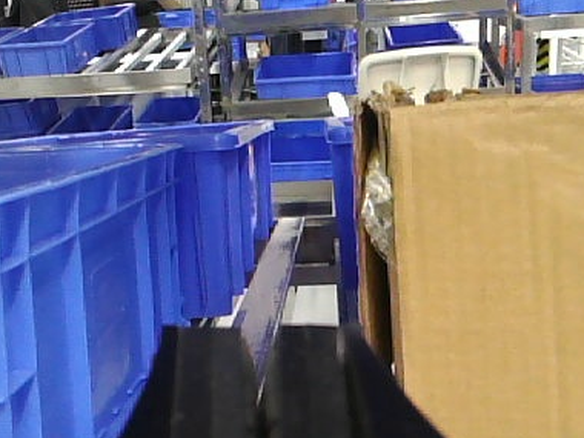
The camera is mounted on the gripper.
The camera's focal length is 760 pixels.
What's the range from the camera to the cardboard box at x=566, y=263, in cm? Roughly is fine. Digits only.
34

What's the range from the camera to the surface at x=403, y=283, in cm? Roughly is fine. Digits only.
35

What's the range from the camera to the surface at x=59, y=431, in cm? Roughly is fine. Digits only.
37

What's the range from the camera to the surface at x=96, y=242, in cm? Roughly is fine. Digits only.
42

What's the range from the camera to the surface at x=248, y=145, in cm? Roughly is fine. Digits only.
75

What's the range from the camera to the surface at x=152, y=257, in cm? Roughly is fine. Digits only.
55

